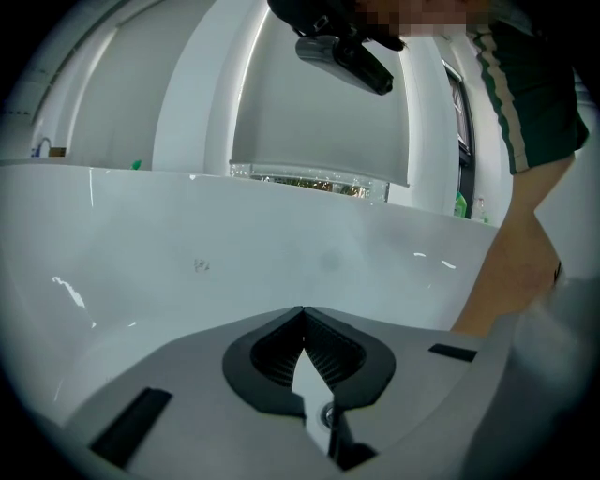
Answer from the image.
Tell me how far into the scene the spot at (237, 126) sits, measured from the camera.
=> Roughly 414 millimetres from the viewpoint.
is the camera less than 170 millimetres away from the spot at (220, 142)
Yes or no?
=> no
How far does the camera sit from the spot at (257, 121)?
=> The depth is 416 millimetres.
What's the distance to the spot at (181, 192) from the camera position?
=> Approximately 253 millimetres.
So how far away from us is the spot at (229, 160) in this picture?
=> That's 444 millimetres.
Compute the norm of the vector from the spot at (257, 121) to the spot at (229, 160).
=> About 179 millimetres apart.
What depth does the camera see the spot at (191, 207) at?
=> Around 261 millimetres.
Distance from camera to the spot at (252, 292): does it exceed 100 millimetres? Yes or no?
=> yes
